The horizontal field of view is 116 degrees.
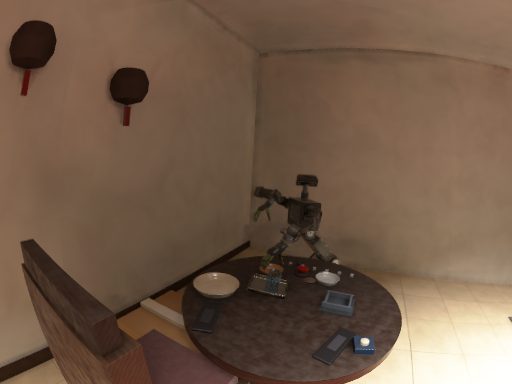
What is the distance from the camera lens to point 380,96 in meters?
3.047

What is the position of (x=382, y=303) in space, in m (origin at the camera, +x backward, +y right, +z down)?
(-1.217, 0.722, 0.637)

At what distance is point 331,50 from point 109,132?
320.9 cm

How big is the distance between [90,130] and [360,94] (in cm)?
328.1

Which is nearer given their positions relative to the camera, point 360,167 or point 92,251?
point 92,251

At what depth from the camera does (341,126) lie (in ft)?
10.990

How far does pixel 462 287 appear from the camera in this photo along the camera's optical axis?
8.293 ft

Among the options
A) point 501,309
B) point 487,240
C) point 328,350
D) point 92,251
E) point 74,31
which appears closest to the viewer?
point 328,350

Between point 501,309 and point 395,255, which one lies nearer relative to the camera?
point 501,309

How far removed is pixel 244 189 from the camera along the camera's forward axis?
3874 mm

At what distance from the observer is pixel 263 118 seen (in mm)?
3853

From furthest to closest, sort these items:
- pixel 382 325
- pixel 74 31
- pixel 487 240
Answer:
pixel 487 240 → pixel 74 31 → pixel 382 325

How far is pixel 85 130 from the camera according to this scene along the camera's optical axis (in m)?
1.503

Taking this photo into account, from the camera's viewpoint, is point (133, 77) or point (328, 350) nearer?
point (328, 350)

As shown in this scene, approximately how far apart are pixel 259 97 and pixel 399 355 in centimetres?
385.7

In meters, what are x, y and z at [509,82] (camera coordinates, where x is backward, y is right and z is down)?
(-2.067, 3.693, -1.595)

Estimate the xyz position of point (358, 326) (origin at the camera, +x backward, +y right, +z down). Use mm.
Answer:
(-1030, 496, 651)

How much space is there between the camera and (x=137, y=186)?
6.692ft

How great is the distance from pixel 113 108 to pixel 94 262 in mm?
1232

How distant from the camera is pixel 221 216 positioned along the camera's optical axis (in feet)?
11.028

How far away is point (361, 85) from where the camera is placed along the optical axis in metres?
3.142

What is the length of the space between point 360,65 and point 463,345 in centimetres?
367.6

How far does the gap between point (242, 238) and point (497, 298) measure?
4042 mm
